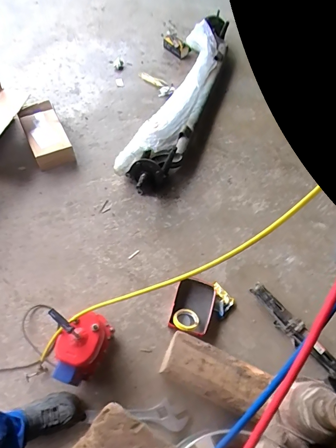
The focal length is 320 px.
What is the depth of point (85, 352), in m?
0.99
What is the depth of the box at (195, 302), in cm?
125.4
